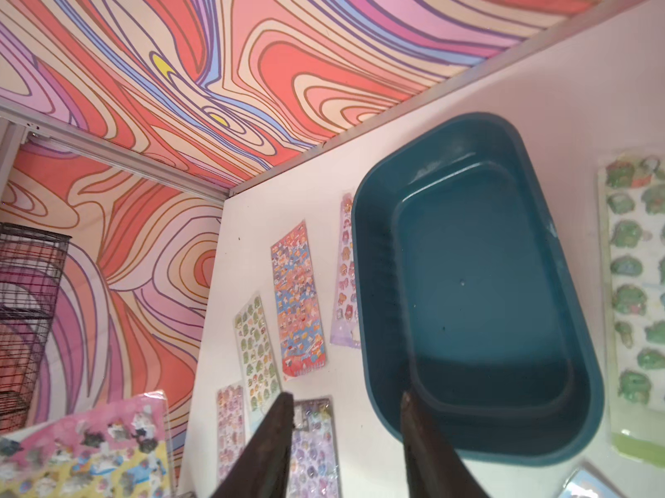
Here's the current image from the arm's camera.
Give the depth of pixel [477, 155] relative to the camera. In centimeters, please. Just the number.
28.2

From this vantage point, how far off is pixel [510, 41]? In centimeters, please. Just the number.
30.0

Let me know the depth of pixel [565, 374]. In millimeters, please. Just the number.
206

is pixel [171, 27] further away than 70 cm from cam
No

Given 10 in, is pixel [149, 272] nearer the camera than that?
No

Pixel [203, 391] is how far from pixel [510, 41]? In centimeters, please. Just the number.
74.6

